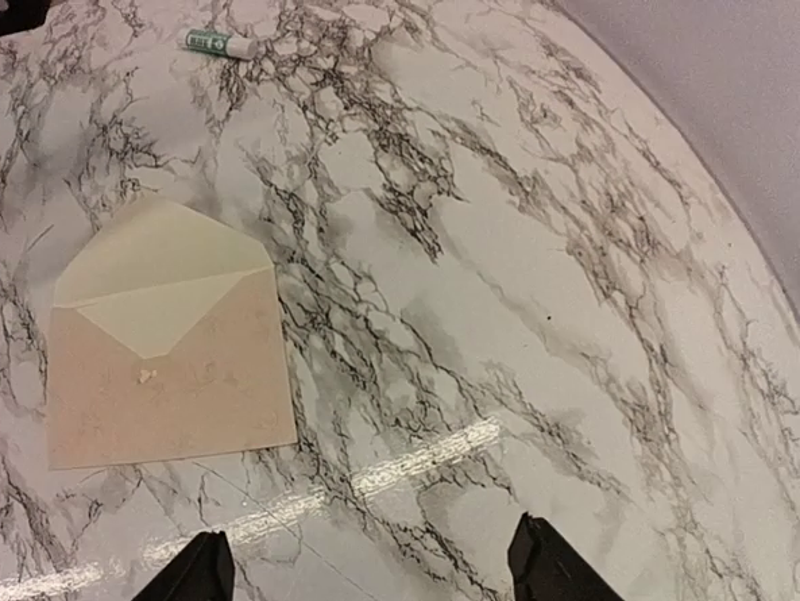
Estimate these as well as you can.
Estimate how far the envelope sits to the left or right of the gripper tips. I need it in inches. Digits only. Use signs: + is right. -4.4
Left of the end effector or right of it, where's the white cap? left
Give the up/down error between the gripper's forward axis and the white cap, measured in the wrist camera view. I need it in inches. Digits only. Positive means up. +5.9
